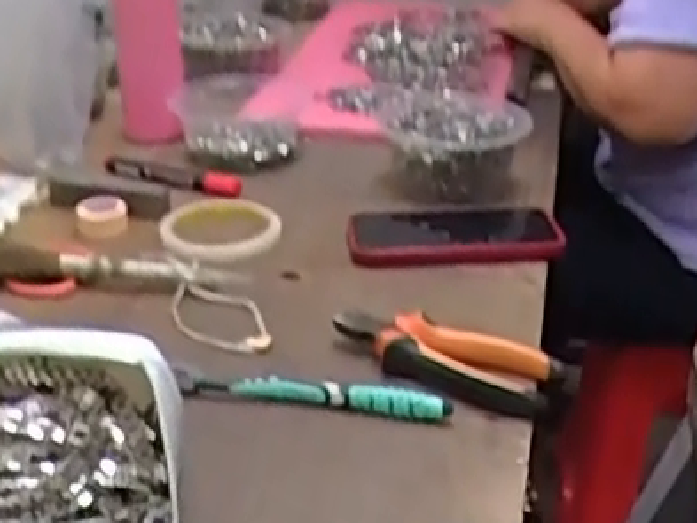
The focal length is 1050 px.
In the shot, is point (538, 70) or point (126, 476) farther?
point (538, 70)

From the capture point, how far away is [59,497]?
1.614 feet

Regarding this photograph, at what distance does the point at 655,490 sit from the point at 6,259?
57.4 centimetres

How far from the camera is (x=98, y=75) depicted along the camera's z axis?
1.02 metres

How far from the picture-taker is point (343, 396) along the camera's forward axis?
2.074 ft

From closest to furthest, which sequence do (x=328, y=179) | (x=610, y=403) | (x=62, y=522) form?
1. (x=62, y=522)
2. (x=328, y=179)
3. (x=610, y=403)

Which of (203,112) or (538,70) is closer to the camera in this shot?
(203,112)

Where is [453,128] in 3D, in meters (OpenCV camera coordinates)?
(0.095, -0.121, 0.951)

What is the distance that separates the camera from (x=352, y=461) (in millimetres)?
584

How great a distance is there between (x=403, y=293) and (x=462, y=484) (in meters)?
0.27

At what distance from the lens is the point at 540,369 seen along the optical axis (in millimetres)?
655

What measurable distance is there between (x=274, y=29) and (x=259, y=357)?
2.117 feet

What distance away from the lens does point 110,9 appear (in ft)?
3.22

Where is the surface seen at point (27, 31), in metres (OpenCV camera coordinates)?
(-0.274, -0.197, 0.899)

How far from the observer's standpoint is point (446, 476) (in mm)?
578

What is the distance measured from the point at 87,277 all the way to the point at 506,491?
35.8 centimetres

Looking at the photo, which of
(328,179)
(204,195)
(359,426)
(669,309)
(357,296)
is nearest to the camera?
(359,426)

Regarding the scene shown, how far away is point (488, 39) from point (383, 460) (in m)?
0.91

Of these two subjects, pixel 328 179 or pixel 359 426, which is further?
pixel 328 179

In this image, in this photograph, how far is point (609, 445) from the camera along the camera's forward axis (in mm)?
1444

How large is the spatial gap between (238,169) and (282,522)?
513 mm

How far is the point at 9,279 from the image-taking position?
2.518 feet

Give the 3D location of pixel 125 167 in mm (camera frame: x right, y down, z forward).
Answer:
(-204, -86, 961)
